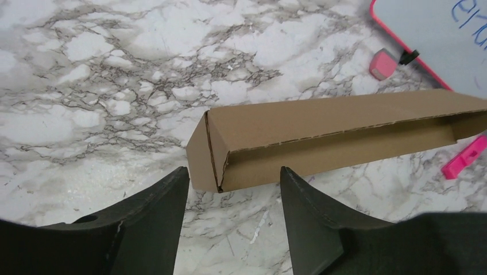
Depth reading at the cardboard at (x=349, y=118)?
[A] 72.4 cm
[B] 37.7 cm
[C] 19.6 cm
C
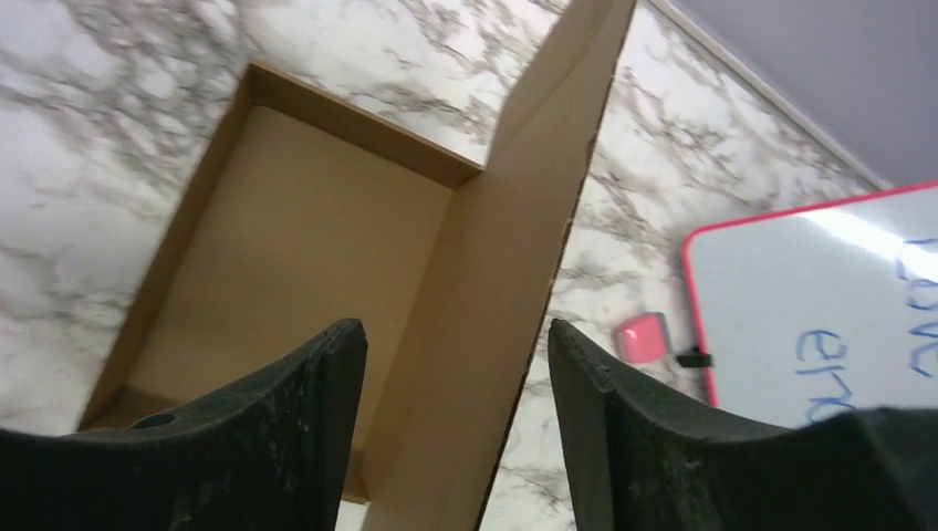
Depth reading at the box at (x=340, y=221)?
[A] 39.4 cm
[B] 57.3 cm
A
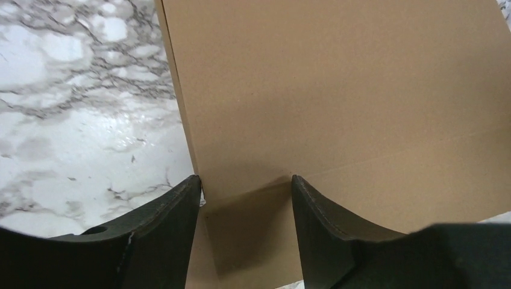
Depth reading at the cardboard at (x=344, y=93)?
[A] 17.8 cm
[B] 9.5 cm
[C] 5.0 cm
A
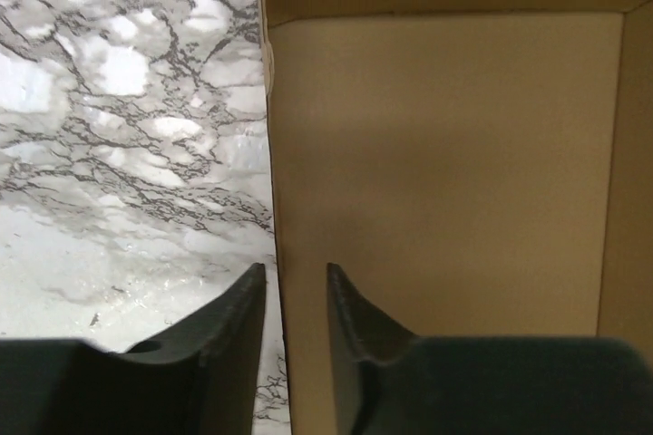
Depth reading at the cardboard at (x=472, y=124)?
[A] 4.6 cm
[B] 9.5 cm
[C] 19.4 cm
[D] 2.3 cm
C
